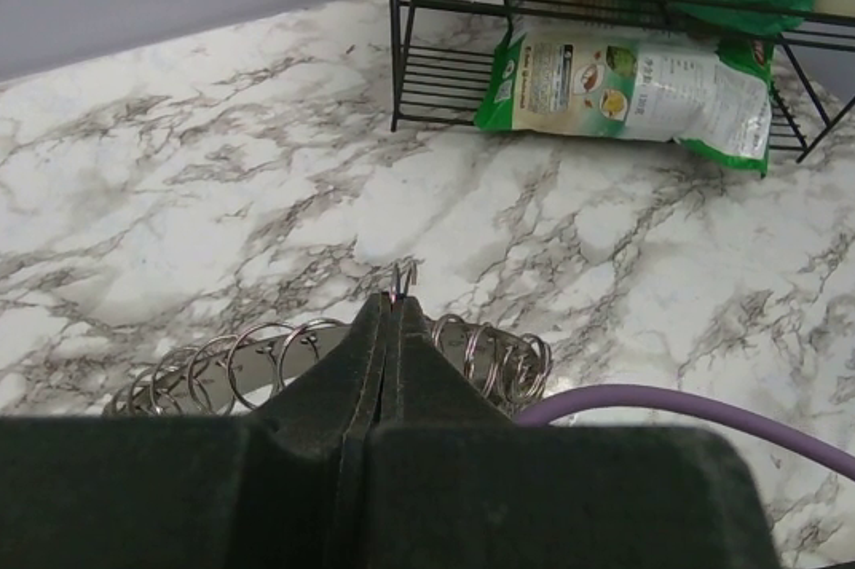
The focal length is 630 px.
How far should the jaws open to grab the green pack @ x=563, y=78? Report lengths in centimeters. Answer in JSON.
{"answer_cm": 9.4}
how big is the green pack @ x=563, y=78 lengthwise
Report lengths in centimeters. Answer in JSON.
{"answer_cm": 25.0}
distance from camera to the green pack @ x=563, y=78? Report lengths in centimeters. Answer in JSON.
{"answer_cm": 53.4}
